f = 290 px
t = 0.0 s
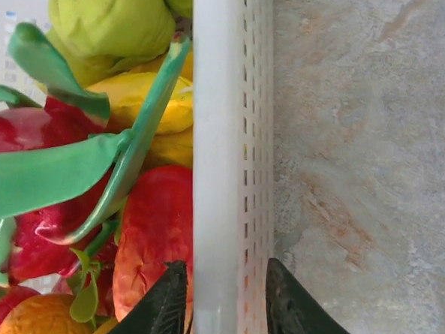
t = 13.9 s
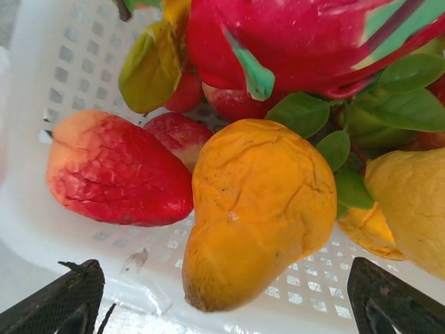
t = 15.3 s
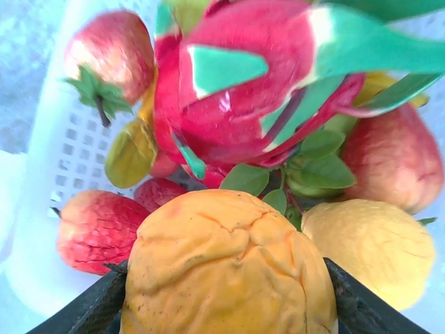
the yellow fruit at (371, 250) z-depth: 123 mm
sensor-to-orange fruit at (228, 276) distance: 69 mm
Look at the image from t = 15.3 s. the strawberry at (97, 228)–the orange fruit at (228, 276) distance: 123 mm
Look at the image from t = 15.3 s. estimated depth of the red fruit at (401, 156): 151 mm
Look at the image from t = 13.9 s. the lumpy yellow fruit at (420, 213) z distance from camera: 105 mm
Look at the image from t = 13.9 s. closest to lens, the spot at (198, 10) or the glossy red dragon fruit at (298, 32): the glossy red dragon fruit at (298, 32)
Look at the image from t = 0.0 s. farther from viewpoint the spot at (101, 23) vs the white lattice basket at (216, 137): the spot at (101, 23)
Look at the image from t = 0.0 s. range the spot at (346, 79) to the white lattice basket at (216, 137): 113 mm
